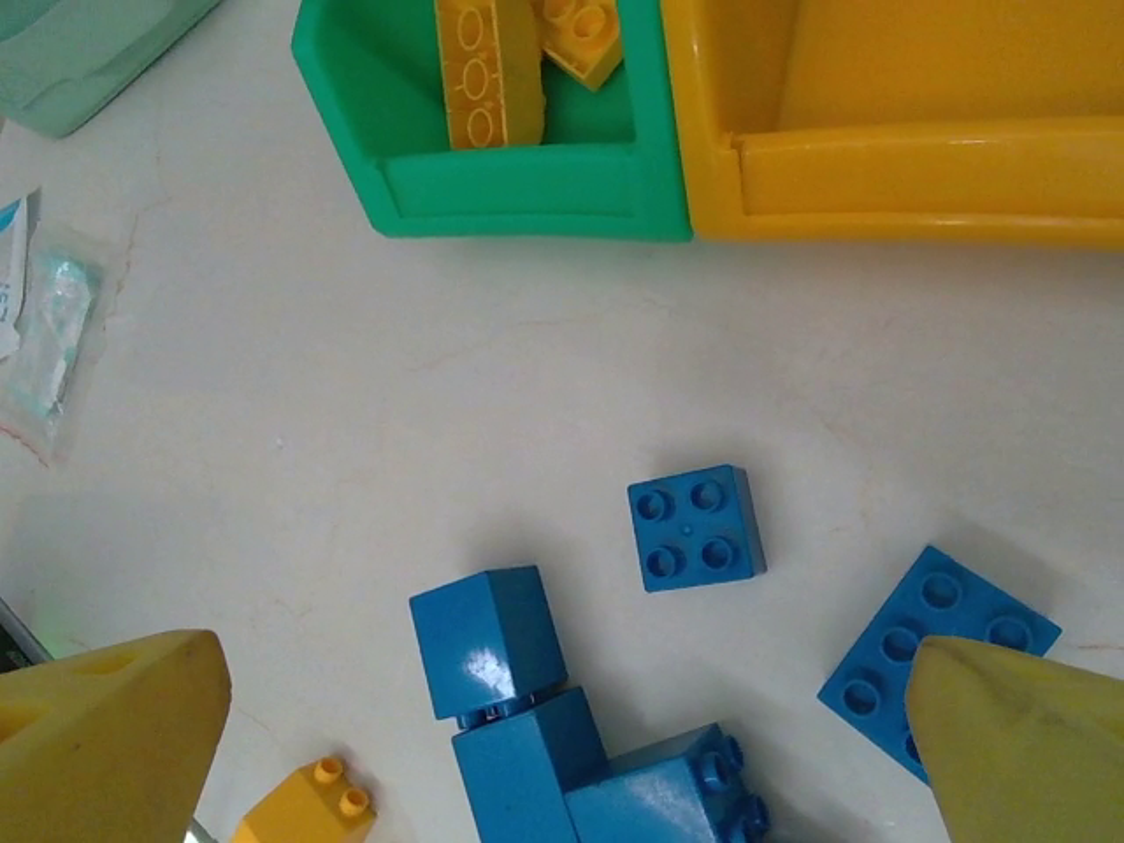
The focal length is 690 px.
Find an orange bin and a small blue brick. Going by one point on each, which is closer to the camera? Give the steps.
Orange bin: pixel (884, 157), depth ≈ 15.9 cm
Small blue brick: pixel (692, 518), depth ≈ 19.5 cm
Comparison: 15.9 < 19.5
Closer to the camera: orange bin
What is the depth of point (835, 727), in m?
0.19
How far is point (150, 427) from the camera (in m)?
0.35
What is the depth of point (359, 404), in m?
0.28
